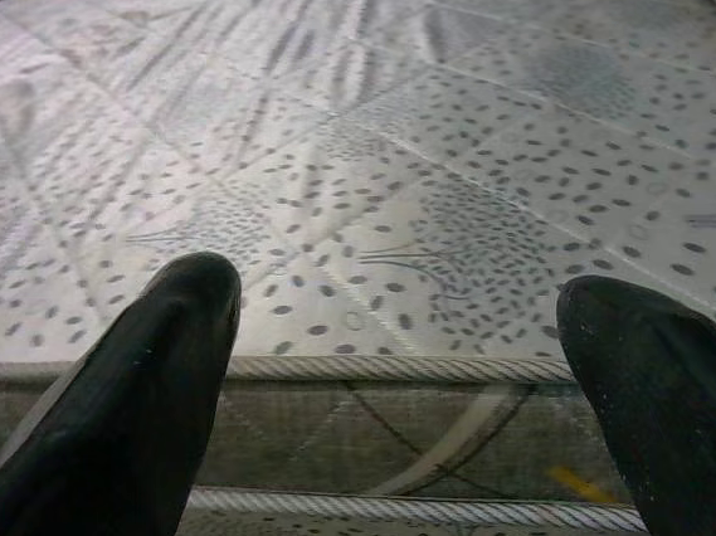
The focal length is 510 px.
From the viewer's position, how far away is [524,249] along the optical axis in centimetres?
24.9

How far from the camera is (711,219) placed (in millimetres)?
243

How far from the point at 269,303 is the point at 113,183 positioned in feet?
0.626

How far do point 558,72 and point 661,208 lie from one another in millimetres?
159

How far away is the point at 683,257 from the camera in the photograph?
0.229 metres

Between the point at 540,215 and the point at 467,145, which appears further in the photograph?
the point at 467,145

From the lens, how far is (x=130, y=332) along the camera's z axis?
2.76 inches

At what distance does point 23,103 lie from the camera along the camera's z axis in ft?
1.715

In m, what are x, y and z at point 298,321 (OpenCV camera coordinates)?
(-0.028, 0.025, 0.244)

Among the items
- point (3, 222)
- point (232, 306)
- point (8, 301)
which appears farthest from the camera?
point (3, 222)

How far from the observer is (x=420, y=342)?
22.5 cm

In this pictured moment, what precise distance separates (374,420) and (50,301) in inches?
7.81

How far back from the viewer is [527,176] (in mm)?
287

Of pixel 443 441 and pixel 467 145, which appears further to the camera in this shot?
pixel 467 145

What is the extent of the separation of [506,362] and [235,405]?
12.0cm

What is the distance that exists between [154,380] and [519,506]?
204mm

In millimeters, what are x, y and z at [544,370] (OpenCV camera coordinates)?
(75, 41, 205)

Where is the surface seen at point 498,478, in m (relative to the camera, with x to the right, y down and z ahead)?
(0.061, 0.091, 0.221)

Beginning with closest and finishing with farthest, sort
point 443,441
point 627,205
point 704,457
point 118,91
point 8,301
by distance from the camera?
point 704,457 < point 443,441 < point 627,205 < point 8,301 < point 118,91

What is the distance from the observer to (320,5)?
56.0 centimetres

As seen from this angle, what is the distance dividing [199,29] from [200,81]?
151 millimetres

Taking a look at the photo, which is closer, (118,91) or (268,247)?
(268,247)

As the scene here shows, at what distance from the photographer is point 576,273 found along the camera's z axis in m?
0.234
